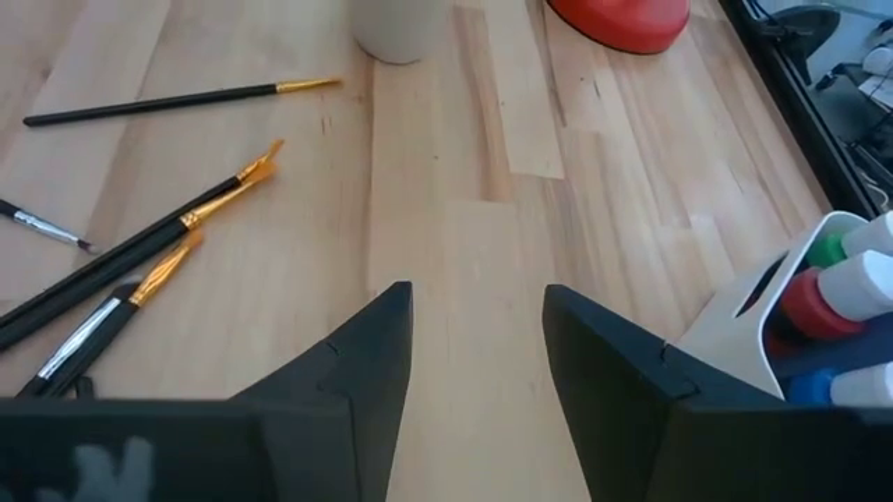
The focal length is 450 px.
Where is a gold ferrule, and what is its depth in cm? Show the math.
Position in the image: (165, 267)
Edges: (131, 303), (201, 233)
Apparent span = √((201 - 131)² + (303 - 233)²) = 99 px
Real span ≈ 4.5 cm
Depth = focal length × real span / apparent span = 450 × 4.5 / 99 = 20.5 cm
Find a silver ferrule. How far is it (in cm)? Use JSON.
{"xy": [88, 326], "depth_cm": 19.7}
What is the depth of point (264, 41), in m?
0.308
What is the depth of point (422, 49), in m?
0.324
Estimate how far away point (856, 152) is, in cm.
195.1
